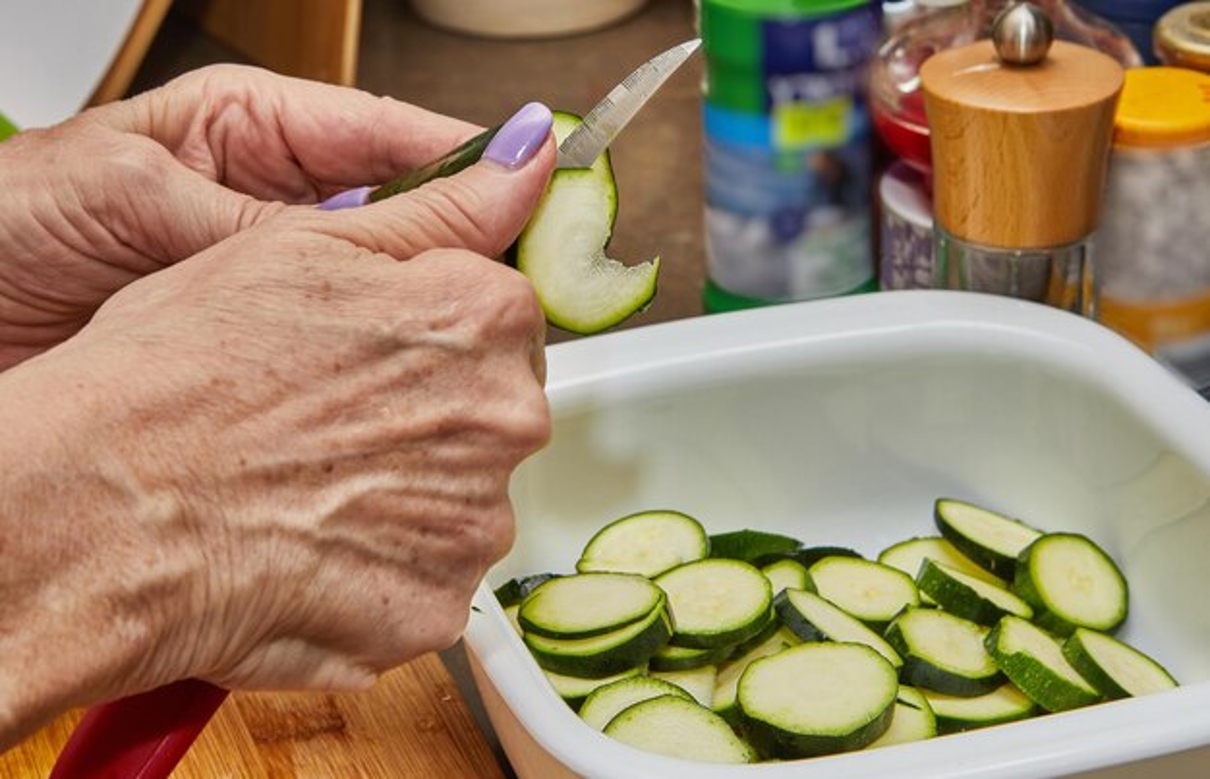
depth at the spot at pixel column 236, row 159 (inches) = 36.4
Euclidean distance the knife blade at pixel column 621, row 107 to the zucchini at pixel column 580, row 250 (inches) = 1.9
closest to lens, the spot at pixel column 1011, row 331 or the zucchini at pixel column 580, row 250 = zucchini at pixel column 580, row 250
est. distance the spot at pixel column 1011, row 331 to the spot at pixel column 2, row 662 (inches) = 16.4
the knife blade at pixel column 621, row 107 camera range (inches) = 31.7
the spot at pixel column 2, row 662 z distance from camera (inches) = 27.9
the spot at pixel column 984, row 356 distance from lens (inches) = 39.4
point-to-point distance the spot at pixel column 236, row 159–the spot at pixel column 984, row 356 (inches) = 10.6
